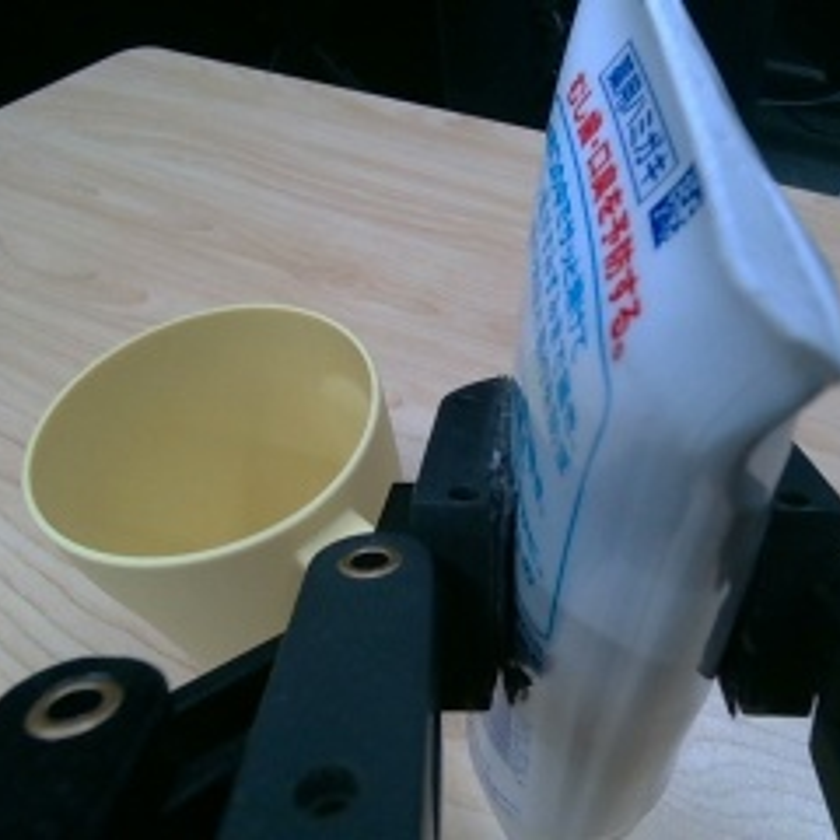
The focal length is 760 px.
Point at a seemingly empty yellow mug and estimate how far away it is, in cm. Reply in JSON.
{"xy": [215, 474], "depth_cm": 23.8}
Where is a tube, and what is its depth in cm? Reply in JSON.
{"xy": [652, 351], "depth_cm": 6.1}
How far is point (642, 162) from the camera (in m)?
0.064
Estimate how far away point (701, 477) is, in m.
0.061
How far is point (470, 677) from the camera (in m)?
0.084
